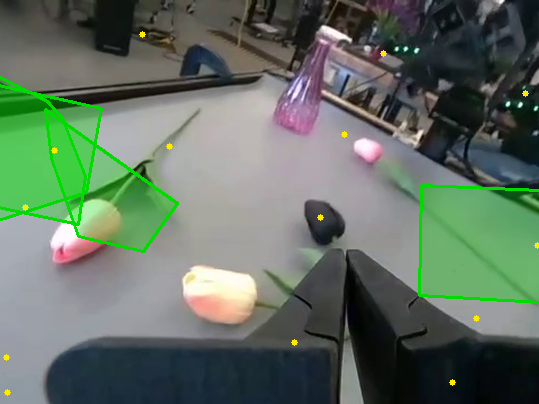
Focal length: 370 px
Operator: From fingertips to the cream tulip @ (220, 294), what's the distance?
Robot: 141 mm
